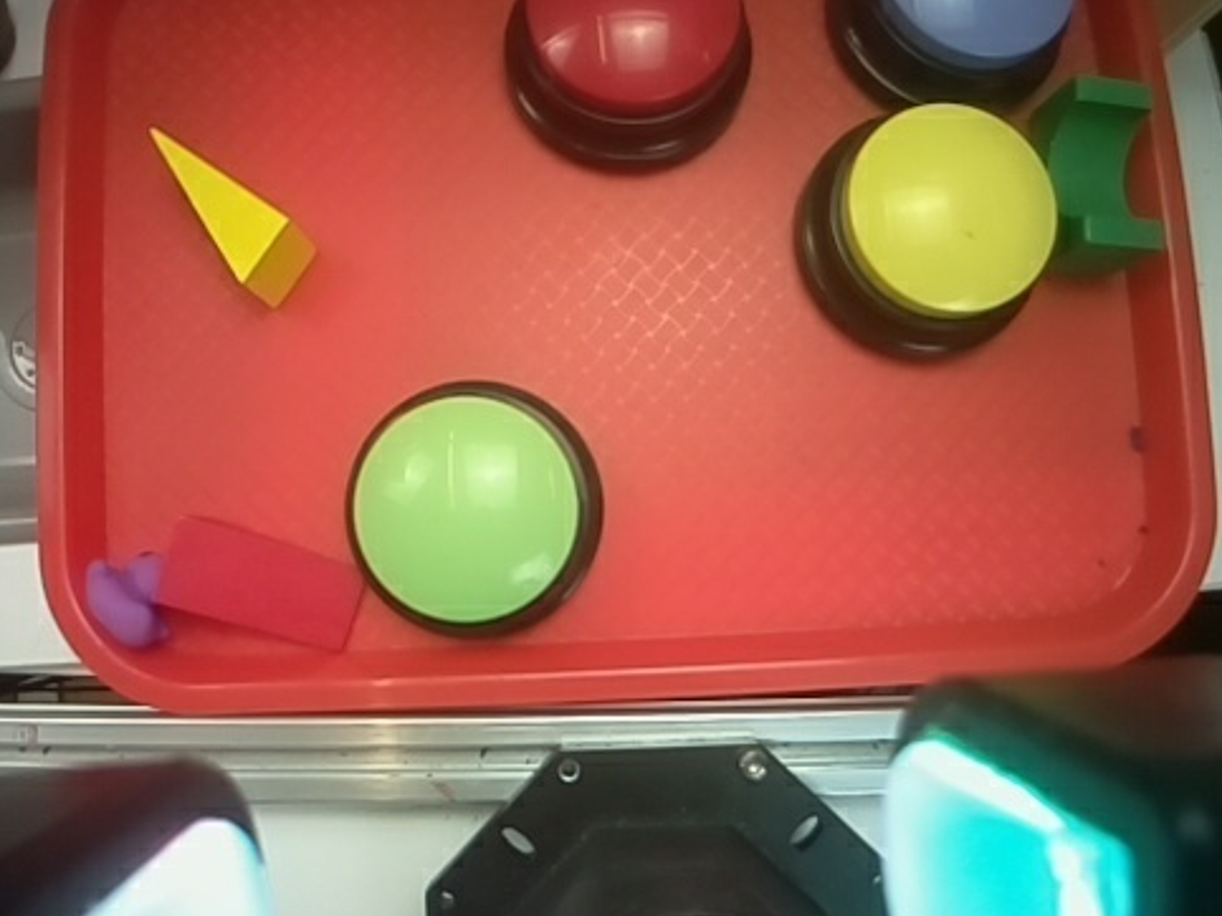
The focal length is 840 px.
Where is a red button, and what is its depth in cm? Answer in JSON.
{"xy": [631, 21], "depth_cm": 25.8}
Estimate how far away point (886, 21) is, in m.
0.273
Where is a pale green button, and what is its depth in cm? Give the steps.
Pixel: (471, 507)
Endpoints: (350, 508), (600, 508)
Apparent span = 600 - 350 = 250 px
Actual span ≈ 7.9 cm
Distance from the camera = focal length * actual span / apparent span = 840 * 7.9 / 250 = 26.5 cm
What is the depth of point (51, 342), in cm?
27.7
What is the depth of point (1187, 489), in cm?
28.2
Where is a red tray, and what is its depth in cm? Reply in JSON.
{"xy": [676, 603], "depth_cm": 28.8}
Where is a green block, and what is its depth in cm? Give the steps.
Pixel: (1101, 170)
Endpoints: (1088, 76), (1104, 270)
Apparent span = sqrt((1104 - 1088)^2 + (270 - 76)^2) = 195 px
Actual span ≈ 6.6 cm
Distance from the camera = focal length * actual span / apparent span = 840 * 6.6 / 195 = 28.4 cm
